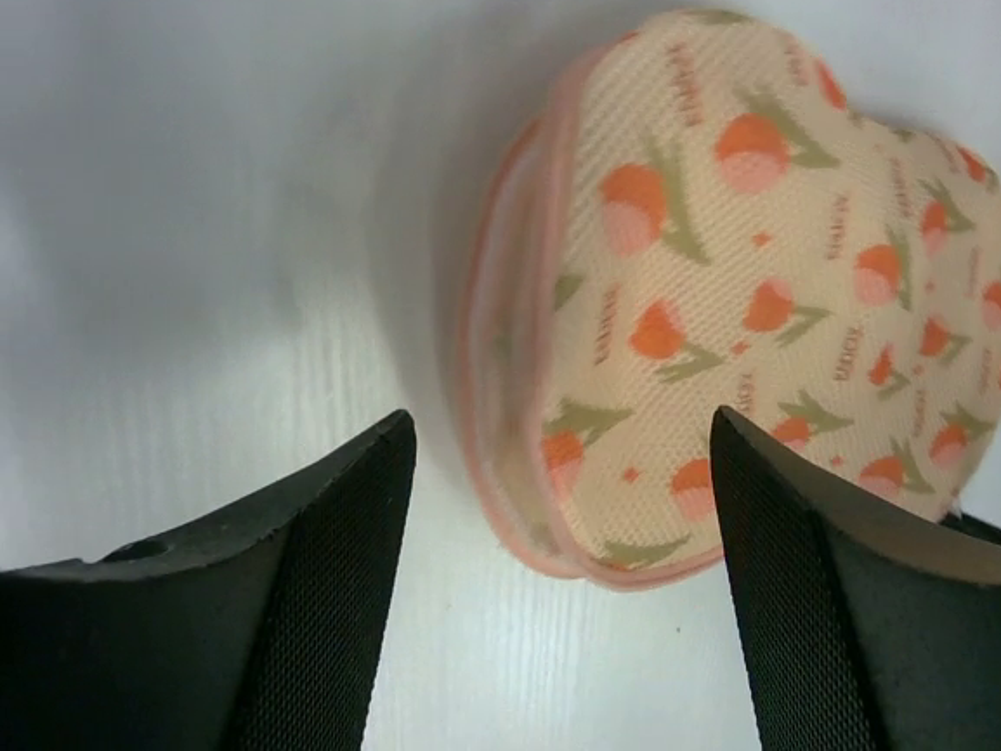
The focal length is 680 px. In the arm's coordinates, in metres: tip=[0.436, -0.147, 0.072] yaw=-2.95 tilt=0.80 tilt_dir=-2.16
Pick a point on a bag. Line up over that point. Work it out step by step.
Bag: at (706, 238)
Where the gripper would land: (497, 385)
Offset right in the picture ≈ 0.063 m
Offset up in the picture ≈ 0.030 m
Picture right, in the arm's axes = (cos(yaw), sin(yaw)) = (cos(-2.95), sin(-2.95)) = (-0.982, -0.190)
Picture up, in the arm's axes = (-sin(yaw), cos(yaw)) = (0.190, -0.982)
Move = offset right * picture right + offset up * picture up = 0.063 * (-0.982, -0.190) + 0.030 * (0.190, -0.982) = (-0.056, -0.041) m
New position = tip + move = (0.436, -0.147) + (-0.056, -0.041) = (0.380, -0.188) m
Length of the move = sqrt((-0.056)^2 + (-0.041)^2) = 0.069 m
Lined up to begin with (within 0.02 m)? 0.069 >= 0.02, so no
